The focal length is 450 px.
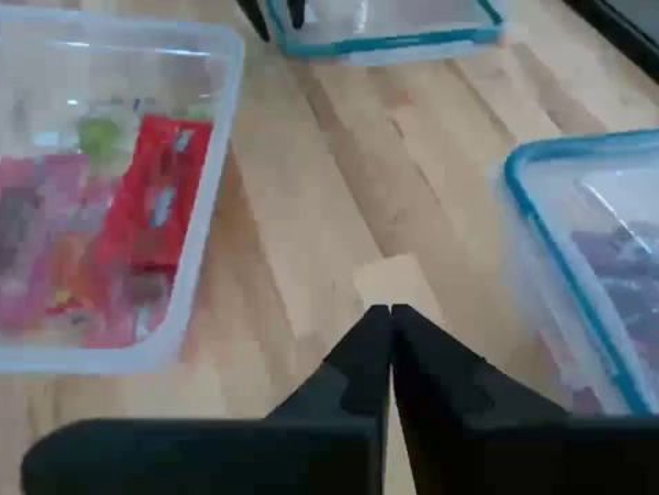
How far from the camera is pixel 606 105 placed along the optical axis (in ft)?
1.28

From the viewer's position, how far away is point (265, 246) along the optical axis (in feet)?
0.93

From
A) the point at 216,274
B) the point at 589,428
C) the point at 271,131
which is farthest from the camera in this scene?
the point at 271,131

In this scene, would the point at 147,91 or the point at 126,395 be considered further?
the point at 147,91

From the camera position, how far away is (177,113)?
0.35 meters

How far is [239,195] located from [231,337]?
103 mm

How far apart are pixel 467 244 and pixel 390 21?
272 millimetres

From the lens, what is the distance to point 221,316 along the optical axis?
0.839 ft

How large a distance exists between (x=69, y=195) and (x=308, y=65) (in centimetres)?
22.0

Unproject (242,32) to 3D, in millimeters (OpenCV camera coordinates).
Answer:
(-80, -199, 415)

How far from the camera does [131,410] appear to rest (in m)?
0.23

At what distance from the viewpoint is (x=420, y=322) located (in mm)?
92

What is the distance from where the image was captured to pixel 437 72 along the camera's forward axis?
402 millimetres

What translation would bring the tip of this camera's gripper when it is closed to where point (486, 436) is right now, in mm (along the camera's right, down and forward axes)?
(3, 3, -57)

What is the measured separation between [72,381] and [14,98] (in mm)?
241

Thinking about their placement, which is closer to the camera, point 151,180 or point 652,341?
point 652,341

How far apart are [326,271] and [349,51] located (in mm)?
237

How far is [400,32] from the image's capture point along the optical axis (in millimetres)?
432

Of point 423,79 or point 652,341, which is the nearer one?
point 652,341

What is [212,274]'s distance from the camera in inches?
10.68

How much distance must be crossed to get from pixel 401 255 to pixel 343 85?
0.17 m

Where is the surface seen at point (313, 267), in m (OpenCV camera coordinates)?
(-0.009, 0.012, 0.277)

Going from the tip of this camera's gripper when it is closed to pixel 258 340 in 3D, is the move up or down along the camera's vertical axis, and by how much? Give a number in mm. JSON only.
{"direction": "down", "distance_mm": 32}

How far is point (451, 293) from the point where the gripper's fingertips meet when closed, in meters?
0.17

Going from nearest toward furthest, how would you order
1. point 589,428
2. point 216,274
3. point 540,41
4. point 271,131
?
point 589,428 → point 216,274 → point 271,131 → point 540,41

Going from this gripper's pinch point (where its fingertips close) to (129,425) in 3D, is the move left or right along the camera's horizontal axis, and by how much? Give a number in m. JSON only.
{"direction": "left", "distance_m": 0.031}

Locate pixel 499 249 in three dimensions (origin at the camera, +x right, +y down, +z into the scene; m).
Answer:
(0.114, 0.001, 0.293)
